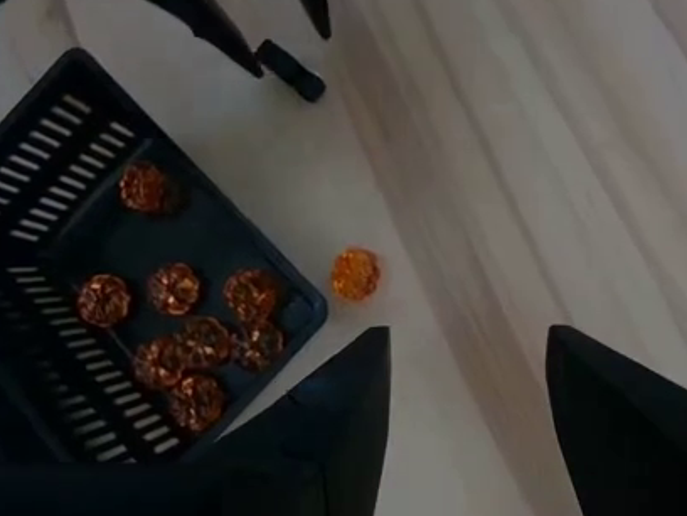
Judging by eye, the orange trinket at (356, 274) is 237 mm from the camera.
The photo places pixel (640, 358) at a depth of 208 mm.
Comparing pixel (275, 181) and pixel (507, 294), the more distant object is pixel (275, 181).
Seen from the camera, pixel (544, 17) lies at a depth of 236 mm.
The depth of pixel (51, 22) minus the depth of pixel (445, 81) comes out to 64 mm.
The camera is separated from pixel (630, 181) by 217 mm.
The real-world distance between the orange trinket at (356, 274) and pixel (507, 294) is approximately 65 mm.
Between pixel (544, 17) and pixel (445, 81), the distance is 53 mm.
